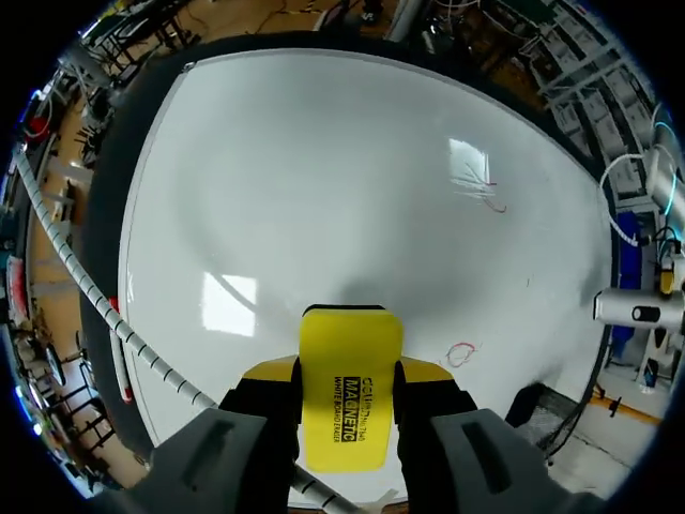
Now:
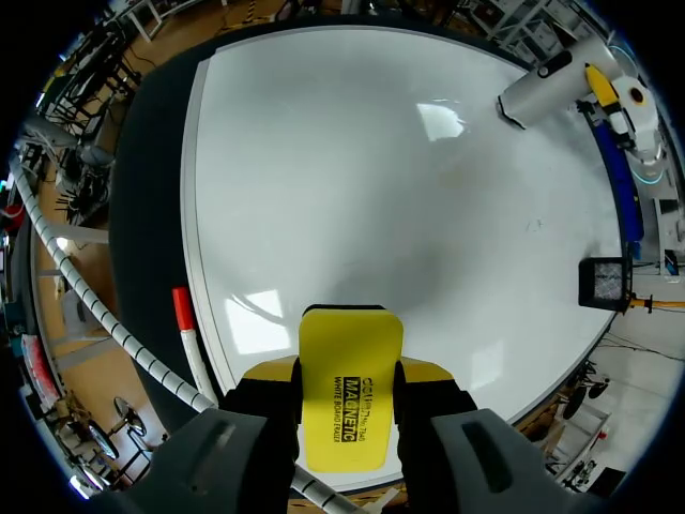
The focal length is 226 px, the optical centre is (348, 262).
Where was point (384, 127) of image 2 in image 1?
[292, 206]
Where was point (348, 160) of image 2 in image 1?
[239, 240]
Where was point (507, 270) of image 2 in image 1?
hidden
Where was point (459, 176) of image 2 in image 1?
[366, 283]
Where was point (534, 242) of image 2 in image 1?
[453, 370]
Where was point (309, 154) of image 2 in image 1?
[209, 224]
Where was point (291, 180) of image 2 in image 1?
[189, 247]
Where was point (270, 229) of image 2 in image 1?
[167, 286]
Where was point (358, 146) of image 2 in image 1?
[254, 225]
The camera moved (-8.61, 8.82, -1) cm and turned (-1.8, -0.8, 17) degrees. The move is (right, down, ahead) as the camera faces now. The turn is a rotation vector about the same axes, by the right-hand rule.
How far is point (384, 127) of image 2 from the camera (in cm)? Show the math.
In image 1: (292, 206)
Lens distortion: too large to triangulate
Estimated depth ~ 17.9 cm
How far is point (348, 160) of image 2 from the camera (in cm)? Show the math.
In image 1: (239, 240)
Lens distortion: too large to triangulate
Estimated depth ~ 17.4 cm
